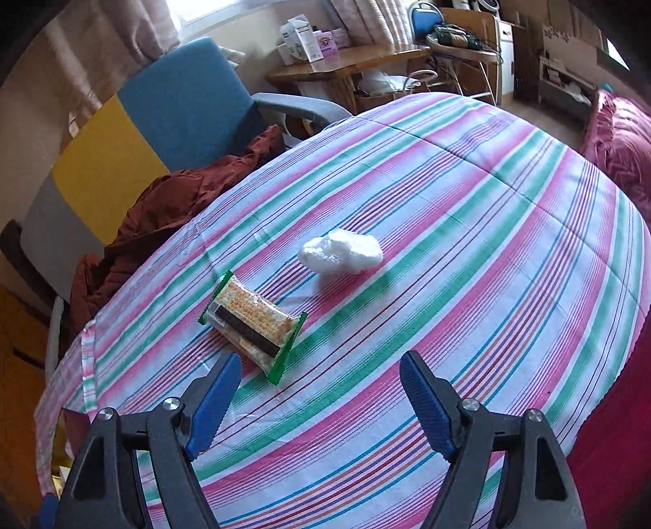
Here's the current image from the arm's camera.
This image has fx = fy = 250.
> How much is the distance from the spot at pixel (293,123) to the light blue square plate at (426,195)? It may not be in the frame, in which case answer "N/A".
N/A
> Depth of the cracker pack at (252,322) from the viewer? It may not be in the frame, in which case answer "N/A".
0.206 meters
